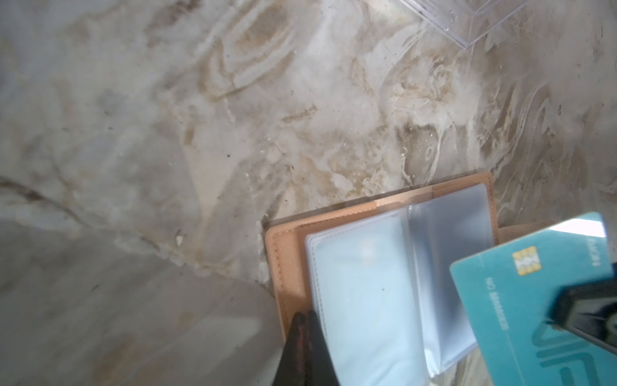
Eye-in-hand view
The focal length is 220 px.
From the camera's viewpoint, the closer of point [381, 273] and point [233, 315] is point [233, 315].
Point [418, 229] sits 123 millimetres from the camera.
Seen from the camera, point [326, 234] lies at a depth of 102 millimetres.
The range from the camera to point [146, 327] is 78 millimetres.
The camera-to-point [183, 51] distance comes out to 81 millimetres.
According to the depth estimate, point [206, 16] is 83 millimetres from the camera.
